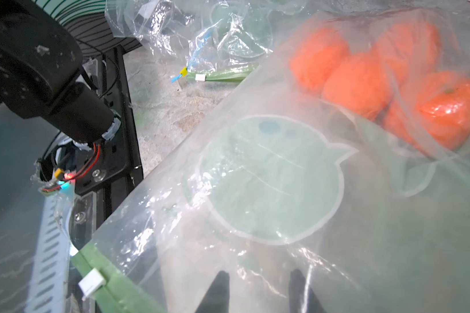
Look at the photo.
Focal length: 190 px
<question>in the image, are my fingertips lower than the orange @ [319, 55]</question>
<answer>yes</answer>
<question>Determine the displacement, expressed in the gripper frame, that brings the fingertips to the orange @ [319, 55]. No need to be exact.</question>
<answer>68 millimeters to the right, 98 millimeters up and 180 millimeters forward</answer>
